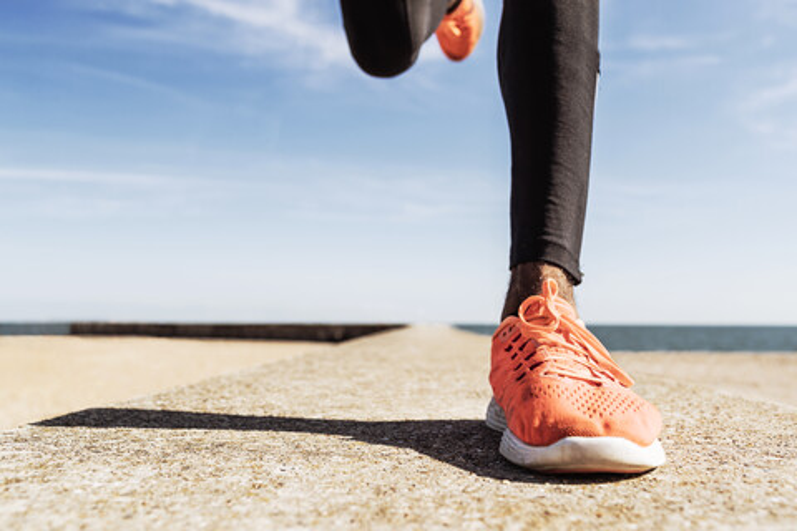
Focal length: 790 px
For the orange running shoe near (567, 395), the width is 10.0 cm.
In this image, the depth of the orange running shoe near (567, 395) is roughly 54.2 cm.
